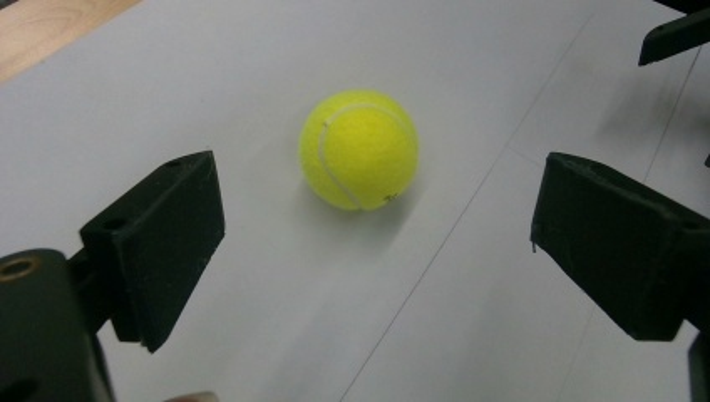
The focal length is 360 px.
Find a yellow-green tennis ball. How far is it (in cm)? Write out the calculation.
Position in the image: (359, 146)
Endpoints: (300, 150), (417, 150)
Span in the image = 417 − 300 = 117 px
True span ≈ 6.1 cm
Depth = focal length × true span / span in the image = 360 × 6.1 / 117 = 18.8 cm
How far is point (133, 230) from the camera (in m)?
0.06
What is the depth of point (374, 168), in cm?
17.7
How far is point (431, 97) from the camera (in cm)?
27.3
